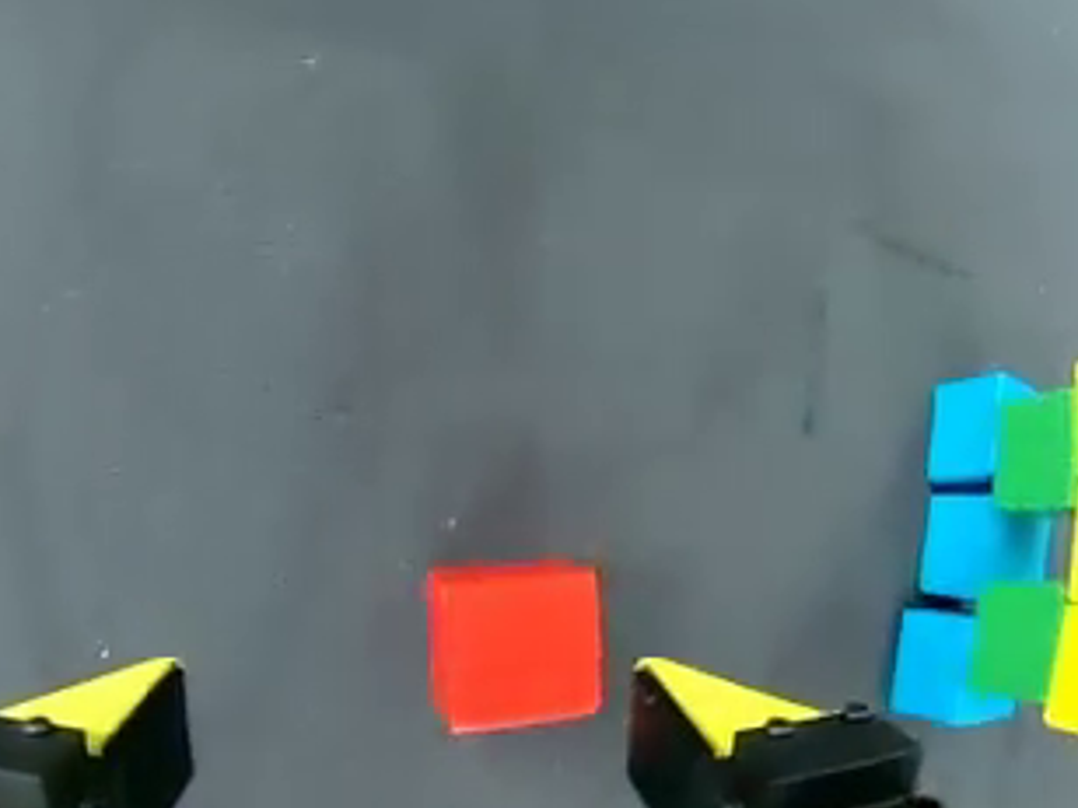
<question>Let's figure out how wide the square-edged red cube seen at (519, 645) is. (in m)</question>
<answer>Approximately 0.03 metres.</answer>
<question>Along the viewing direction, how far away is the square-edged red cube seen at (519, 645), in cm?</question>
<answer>Approximately 13 centimetres.</answer>
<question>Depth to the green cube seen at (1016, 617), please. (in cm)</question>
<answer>Approximately 14 centimetres.</answer>
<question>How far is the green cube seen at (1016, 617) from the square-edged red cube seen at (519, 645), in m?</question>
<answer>Approximately 0.13 metres.</answer>
